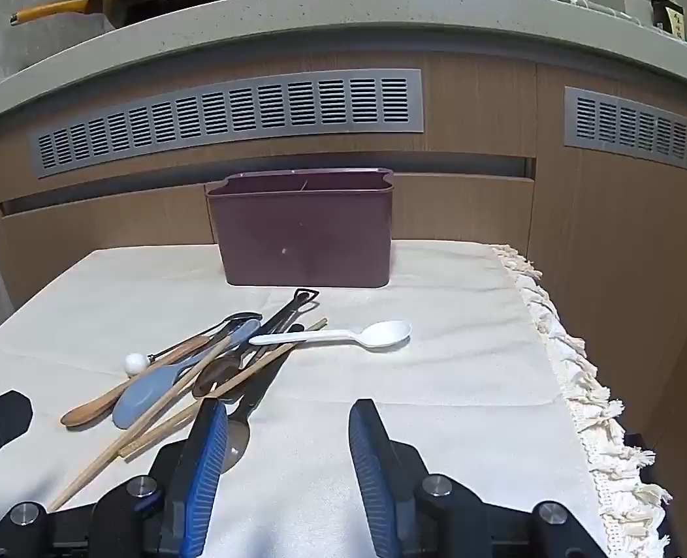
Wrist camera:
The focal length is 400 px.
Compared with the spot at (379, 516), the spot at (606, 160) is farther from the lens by 14.6 inches.
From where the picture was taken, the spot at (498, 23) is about 14.6 inches away.
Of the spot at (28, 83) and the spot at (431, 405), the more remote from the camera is the spot at (28, 83).
